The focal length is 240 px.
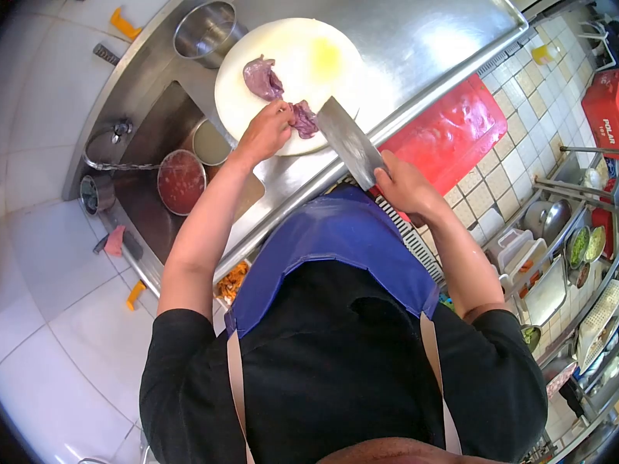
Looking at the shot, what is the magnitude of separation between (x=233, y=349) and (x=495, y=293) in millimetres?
397

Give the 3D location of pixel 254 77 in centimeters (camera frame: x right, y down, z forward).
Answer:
(-13.0, -35.0, 45.2)

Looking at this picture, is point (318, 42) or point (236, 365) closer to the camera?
point (236, 365)

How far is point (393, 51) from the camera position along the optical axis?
47.3 centimetres

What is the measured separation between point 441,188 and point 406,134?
250mm

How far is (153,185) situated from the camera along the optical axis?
0.893 meters

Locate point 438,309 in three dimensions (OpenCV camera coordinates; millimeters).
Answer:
(158, 98, 252)

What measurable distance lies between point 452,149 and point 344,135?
574 millimetres

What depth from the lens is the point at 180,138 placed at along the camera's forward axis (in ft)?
2.852

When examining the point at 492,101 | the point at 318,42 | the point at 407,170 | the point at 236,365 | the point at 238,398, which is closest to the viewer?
the point at 238,398

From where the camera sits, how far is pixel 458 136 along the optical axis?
0.716 meters

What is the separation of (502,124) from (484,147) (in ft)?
0.543

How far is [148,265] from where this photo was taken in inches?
30.18

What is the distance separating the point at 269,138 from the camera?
43.3 cm

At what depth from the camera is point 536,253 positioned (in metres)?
0.915

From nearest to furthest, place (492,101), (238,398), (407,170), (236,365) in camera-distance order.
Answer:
(238,398), (236,365), (407,170), (492,101)

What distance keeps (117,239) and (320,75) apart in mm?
922

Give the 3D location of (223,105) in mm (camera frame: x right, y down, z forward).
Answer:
(-210, -301, 491)

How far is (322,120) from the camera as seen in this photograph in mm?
461

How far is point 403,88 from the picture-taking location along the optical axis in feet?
1.687

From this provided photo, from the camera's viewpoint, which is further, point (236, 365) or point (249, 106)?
point (249, 106)

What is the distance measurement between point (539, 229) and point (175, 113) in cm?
195.0

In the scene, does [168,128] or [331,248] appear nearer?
[331,248]
